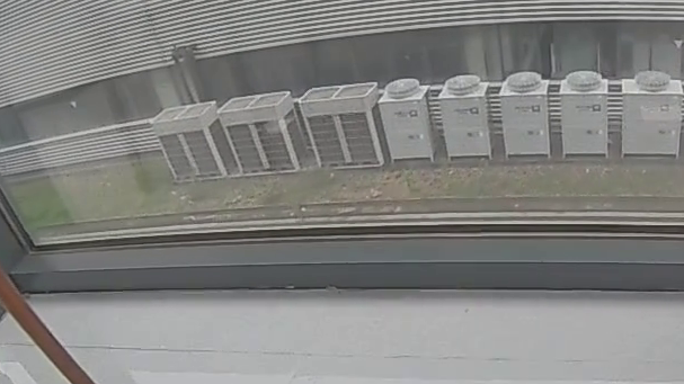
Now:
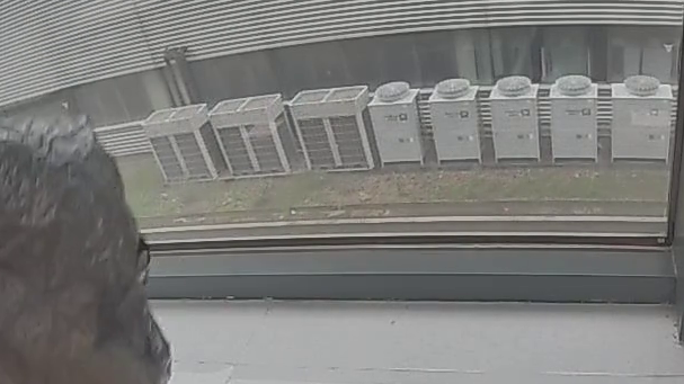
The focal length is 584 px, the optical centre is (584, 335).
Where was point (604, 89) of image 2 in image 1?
[681, 83]
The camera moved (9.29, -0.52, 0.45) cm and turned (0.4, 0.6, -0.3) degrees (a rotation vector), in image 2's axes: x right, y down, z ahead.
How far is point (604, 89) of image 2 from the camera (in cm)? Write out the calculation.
In image 1: (681, 83)
Lens distortion: too large to triangulate
Estimated depth ≈ 70.5 cm
